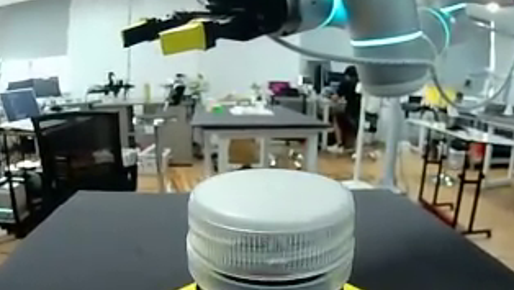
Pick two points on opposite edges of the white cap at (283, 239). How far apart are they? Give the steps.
Real size ≈ 4.3 cm
Endpoints: (187, 239), (352, 239)
Size in pixels = 352 − 187 = 165 px
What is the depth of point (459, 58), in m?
4.422
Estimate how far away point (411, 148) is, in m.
4.433
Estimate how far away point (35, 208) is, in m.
2.160
